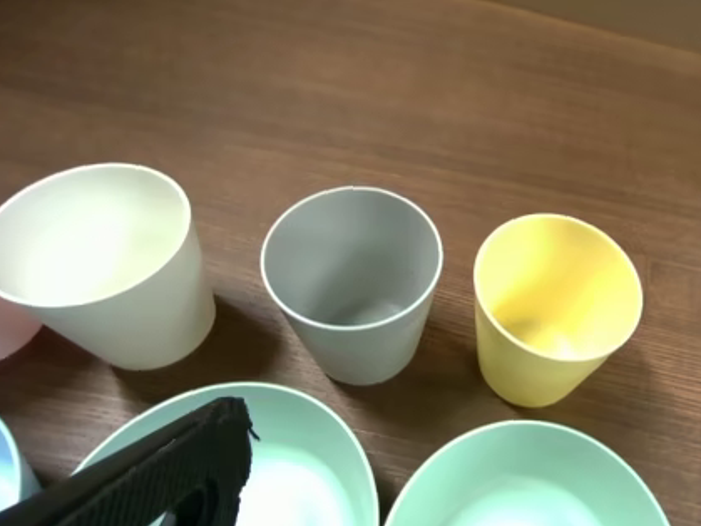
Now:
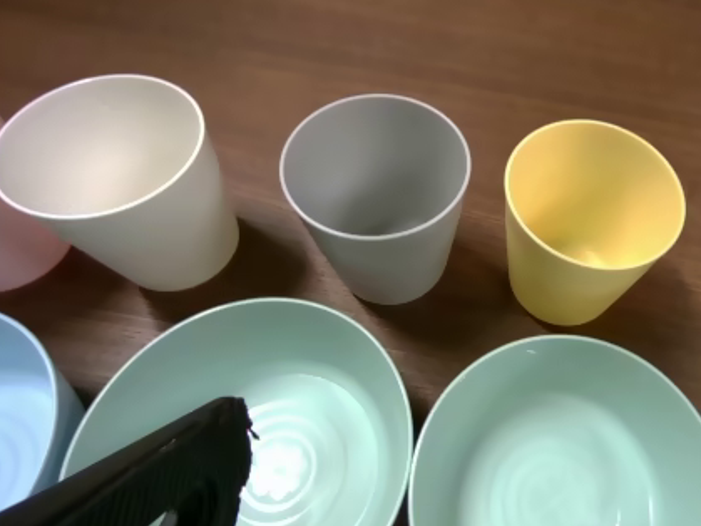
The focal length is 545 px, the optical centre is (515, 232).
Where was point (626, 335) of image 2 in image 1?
[590, 416]
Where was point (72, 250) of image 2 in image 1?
[45, 329]
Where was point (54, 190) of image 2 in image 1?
[38, 277]
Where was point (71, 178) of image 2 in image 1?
[54, 260]
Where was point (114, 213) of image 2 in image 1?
[96, 302]
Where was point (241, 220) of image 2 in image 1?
[218, 297]
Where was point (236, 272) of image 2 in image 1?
[210, 349]
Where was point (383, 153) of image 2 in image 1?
[361, 239]
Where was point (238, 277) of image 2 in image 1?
[212, 354]
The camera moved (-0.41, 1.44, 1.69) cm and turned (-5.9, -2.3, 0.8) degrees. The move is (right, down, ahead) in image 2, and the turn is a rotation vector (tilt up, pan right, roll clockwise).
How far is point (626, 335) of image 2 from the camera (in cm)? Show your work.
Match in image 1: (590, 416)
Lens distortion: small
Without the rotation = (590, 416) rotated by (5.9, 2.3, -0.8) degrees = (612, 355)
Shift in y = 355 - 335 = 20 px
Pixels from centre = 355 - 232 = 123 px
Depth = (focal length · move down - pixels from centre · move ahead) / shift = (545 · 1.44 - 123 · 1.69) / 20 = (784.8 - 207.87) / 20 = 576.93 / 20 = 28.8 cm
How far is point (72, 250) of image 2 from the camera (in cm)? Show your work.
Match in image 1: (45, 329)
Lens distortion: too large to triangulate
Depth by eye ≈ 27.9 cm
